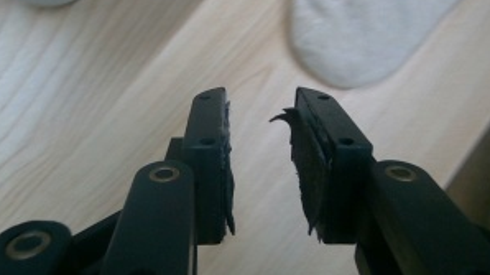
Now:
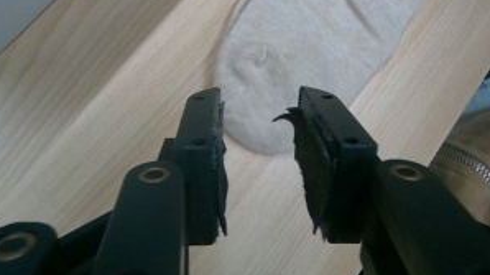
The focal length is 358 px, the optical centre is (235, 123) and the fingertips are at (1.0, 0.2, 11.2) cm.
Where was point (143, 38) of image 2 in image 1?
out of view
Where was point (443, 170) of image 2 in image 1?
out of view
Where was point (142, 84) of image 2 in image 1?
[221, 19]
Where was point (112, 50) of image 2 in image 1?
out of view
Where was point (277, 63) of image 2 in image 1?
out of view
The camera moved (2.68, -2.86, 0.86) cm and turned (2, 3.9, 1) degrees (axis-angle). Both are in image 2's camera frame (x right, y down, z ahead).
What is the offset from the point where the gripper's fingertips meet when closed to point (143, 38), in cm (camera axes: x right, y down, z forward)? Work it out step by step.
In image 1: out of view, so can't triangulate
Estimated depth ≈ 18.4 cm
Right of the camera = (x − centre x) × depth / focal length = (143 − 235) × 18.4 / 358 = -4.7 cm
Down from the camera = (y − centre y) × depth / focal length = (38 − 123) × 18.4 / 358 = -4.4 cm
Offset = (right, down, depth) − fingertips = (-4.7, -4.4, 18.4) − (1.0, 0.2, 11.2) = (-5.7, -4.6, 7.2) cm
Between the fingers? no
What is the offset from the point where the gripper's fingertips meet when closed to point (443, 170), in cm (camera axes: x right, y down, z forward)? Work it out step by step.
In image 1: out of view, so can't triangulate
Estimated depth ≈ 25.7 cm
Right of the camera = (x − centre x) × depth / focal length = (443 − 235) × 25.7 / 358 = 14.9 cm
Down from the camera = (y − centre y) × depth / focal length = (170 − 123) × 25.7 / 358 = 3.4 cm
Offset = (right, down, depth) − fingertips = (14.9, 3.4, 25.7) − (1.0, 0.2, 11.2) = (13.9, 3.2, 14.5) cm
Between the fingers? no
